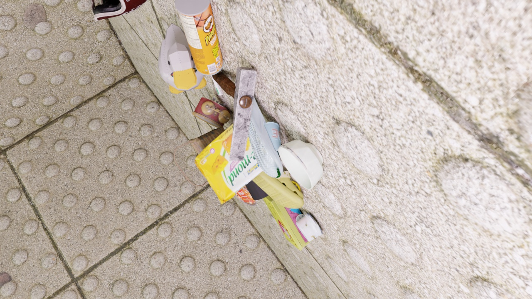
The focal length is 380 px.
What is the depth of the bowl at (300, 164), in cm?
83.8
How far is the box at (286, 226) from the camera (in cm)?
135.0
